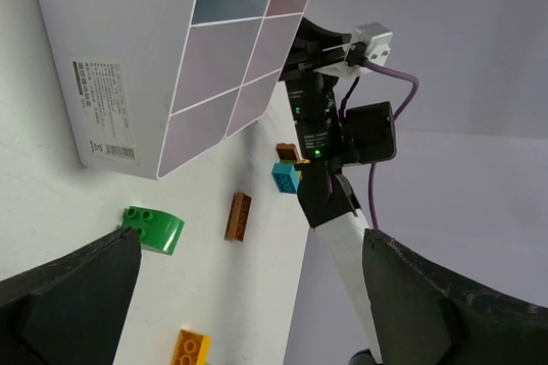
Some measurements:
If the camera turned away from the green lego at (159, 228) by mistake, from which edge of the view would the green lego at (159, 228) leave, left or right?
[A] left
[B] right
A

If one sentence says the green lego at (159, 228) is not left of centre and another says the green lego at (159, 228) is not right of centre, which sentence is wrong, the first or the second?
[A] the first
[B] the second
A

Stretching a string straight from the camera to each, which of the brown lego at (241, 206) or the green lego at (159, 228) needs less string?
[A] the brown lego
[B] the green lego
B

